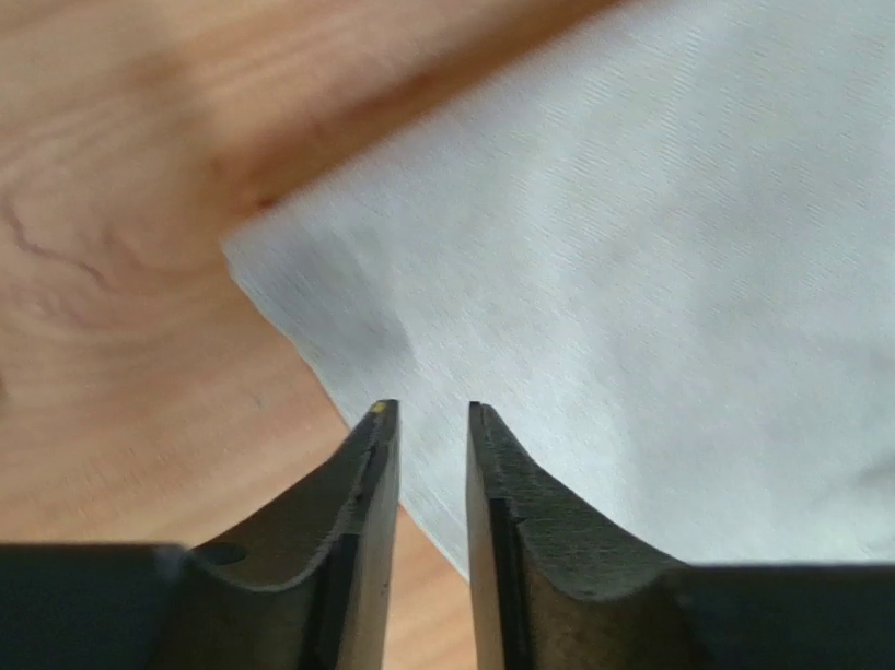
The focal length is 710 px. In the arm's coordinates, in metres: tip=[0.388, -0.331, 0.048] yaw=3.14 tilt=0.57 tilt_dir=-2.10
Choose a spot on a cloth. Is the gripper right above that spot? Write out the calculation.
Cloth: pixel (740, 244)
Going straight down, the gripper lands at: (394, 358)
Gap right in the picture ≈ 0.099 m
Gap up in the picture ≈ 0.023 m
Picture right, in the arm's axes = (cos(yaw), sin(yaw)) = (cos(3.14), sin(3.14)) = (-1.000, 0.002)
Picture up, in the arm's axes = (-sin(yaw), cos(yaw)) = (-0.002, -1.000)
Move = gap right × picture right + gap up × picture up = 0.099 × (-1.000, 0.002) + 0.023 × (-0.002, -1.000) = (-0.099, -0.023) m
New position = tip + move = (0.388, -0.331) + (-0.099, -0.023) = (0.289, -0.354) m
Length of the move = √((-0.099)² + (-0.023)²) = 0.102 m
Lined up (within 0.02 m)? 0.102 ≥ 0.02, so no
